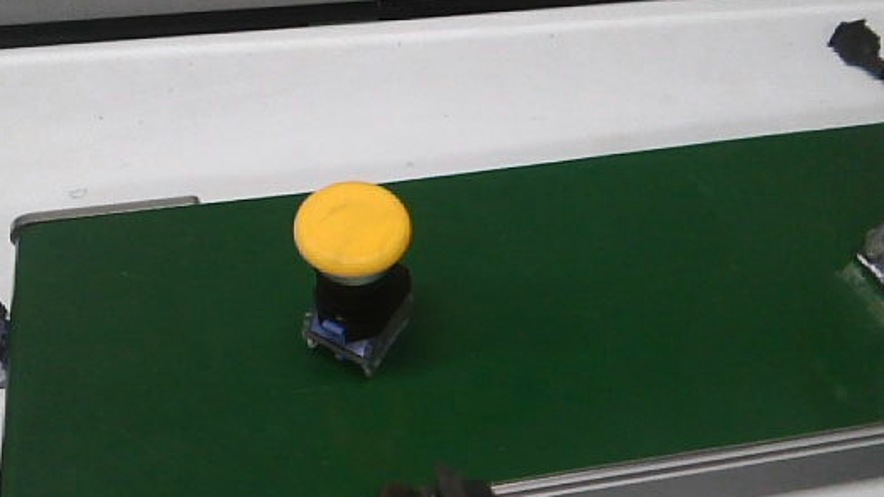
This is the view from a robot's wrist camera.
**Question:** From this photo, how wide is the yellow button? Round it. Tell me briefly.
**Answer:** 4 cm, roughly.

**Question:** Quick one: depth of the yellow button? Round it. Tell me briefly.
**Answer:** 26 cm from the camera.

